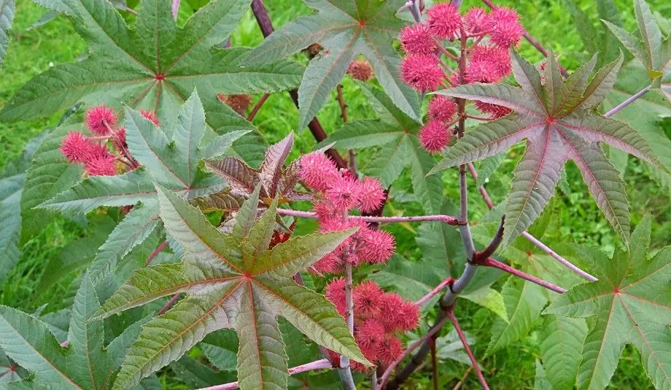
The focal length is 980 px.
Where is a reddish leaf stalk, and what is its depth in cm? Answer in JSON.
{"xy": [521, 274], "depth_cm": 96.9}
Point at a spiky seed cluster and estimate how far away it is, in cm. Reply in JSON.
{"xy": [337, 212], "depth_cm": 84.5}
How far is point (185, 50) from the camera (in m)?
1.065
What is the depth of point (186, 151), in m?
0.905
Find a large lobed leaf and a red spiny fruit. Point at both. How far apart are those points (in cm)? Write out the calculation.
Large lobed leaf: at (552, 139), depth ≈ 86.0 cm
Red spiny fruit: at (422, 72), depth ≈ 88.6 cm
Offset across the image ≈ 12.8 cm
Depth offset = 88.6 - 86.0 = 2.6 cm
Distance = sqrt(offset across the image^2 + depth offset^2) = sqrt(12.8^2 + 2.6^2) = 13.1 cm
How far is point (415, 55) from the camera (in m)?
0.901
